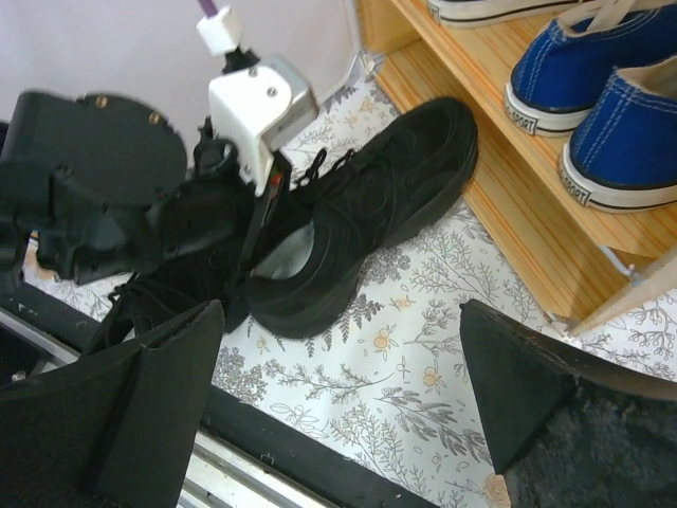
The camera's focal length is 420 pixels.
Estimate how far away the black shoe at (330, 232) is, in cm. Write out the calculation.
Real span ≈ 26.0 cm
Endpoints: (251, 310), (463, 104)
Apparent span = sqrt((463 - 251)^2 + (310 - 104)^2) = 296 px
Depth = focal length * real span / apparent span = 420 * 26.0 / 296 = 36.9 cm
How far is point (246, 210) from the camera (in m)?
0.283
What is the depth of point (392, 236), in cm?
37.6
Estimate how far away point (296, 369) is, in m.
0.412
